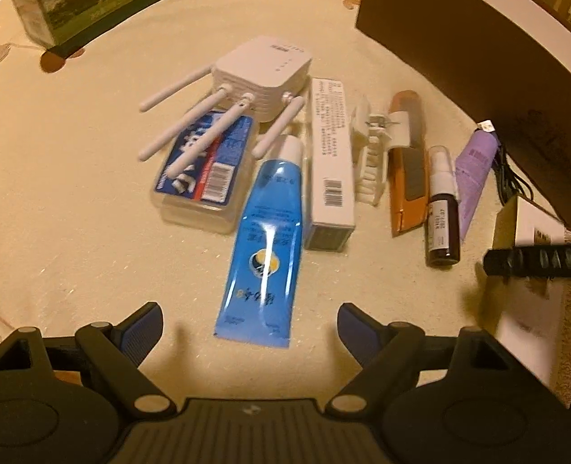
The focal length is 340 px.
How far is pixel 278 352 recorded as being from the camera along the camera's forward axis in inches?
7.73

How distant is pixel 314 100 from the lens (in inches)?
9.14

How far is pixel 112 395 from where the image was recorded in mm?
61

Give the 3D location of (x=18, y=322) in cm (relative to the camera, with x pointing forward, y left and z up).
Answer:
(17.7, 18.7, -6.6)

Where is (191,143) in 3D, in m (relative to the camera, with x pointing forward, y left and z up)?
(0.214, 0.063, 0.060)

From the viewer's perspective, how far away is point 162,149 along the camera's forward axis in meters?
0.248

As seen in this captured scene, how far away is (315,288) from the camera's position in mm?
216

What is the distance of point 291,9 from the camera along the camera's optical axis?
357 millimetres

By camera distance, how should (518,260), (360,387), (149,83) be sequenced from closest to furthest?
(360,387) → (518,260) → (149,83)

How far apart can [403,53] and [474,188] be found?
0.600ft

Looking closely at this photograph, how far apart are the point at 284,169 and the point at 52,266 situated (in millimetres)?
180

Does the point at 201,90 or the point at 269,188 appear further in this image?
the point at 201,90

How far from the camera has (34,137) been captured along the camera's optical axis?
0.243 m

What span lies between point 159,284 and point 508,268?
226mm

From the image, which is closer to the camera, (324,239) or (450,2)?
(324,239)

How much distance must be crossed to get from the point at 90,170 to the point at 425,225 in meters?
0.268

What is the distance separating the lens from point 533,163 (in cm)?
26.9

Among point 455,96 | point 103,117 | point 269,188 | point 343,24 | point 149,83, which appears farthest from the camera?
point 343,24

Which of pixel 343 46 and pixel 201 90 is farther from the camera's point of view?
pixel 343 46

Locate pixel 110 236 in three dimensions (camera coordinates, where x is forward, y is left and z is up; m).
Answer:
(0.214, 0.123, -0.004)

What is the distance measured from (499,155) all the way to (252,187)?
0.238 meters

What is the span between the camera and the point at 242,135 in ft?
0.729

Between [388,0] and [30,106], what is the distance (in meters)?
0.399
